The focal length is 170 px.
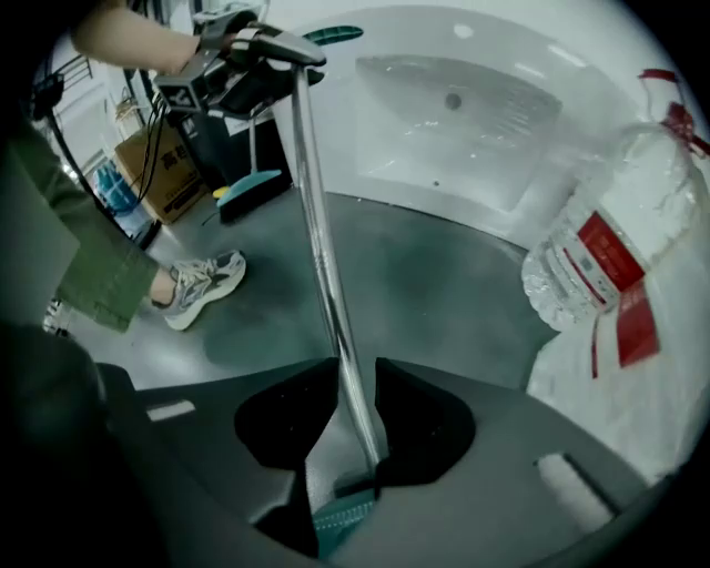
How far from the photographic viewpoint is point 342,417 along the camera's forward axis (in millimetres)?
222

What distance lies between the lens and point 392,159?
39.5cm

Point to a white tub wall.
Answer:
[465, 99]

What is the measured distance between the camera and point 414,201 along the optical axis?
0.459 m

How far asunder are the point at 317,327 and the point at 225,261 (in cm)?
27.4

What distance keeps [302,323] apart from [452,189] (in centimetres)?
50.0

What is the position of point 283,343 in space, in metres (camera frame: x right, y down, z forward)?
(-0.138, 0.122, 0.294)

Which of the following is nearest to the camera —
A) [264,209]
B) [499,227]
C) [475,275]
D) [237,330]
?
[237,330]

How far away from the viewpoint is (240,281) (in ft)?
1.166

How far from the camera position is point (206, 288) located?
0.311m

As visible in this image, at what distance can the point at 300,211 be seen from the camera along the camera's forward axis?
50.8 centimetres

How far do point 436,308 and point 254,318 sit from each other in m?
0.378

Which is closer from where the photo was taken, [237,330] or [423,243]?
[237,330]

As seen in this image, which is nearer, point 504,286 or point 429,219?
point 504,286

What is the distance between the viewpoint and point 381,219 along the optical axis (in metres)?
0.464

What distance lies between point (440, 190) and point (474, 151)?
0.446 feet

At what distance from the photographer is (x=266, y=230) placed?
1.536ft

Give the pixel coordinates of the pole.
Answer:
(321, 255)

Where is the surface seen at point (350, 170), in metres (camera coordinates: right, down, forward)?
(-0.017, -0.337, 0.462)
